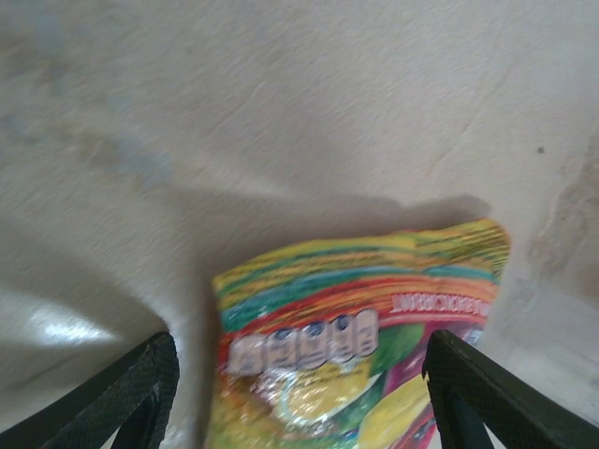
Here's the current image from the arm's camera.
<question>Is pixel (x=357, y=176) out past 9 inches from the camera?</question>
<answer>no</answer>
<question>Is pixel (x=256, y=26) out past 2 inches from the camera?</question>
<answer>yes</answer>
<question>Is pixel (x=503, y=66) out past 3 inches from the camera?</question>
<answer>yes</answer>
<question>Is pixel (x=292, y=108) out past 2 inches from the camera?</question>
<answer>yes</answer>
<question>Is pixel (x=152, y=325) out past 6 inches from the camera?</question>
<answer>no</answer>
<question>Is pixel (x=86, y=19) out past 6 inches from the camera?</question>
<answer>no</answer>
